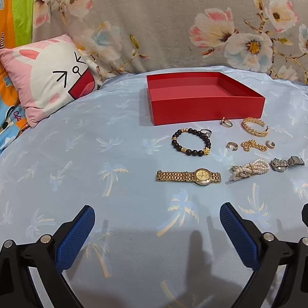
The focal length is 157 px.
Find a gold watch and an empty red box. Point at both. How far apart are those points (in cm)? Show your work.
Gold watch: at (189, 176), depth ~ 18.0 cm
Empty red box: at (207, 109), depth ~ 26.5 cm
Offset across the image ~ 12.4 cm
Depth offset = 26.5 - 18.0 = 8.5 cm
Distance = sqrt(offset across the image**2 + depth offset**2) = sqrt(12.4**2 + 8.5**2) = 15.0 cm
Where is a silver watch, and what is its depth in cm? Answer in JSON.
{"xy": [287, 163], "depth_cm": 17.0}
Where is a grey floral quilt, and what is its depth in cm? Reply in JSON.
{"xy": [207, 33], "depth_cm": 41.8}
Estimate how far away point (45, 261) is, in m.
0.046
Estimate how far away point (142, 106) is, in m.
0.363
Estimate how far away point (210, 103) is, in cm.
25.7
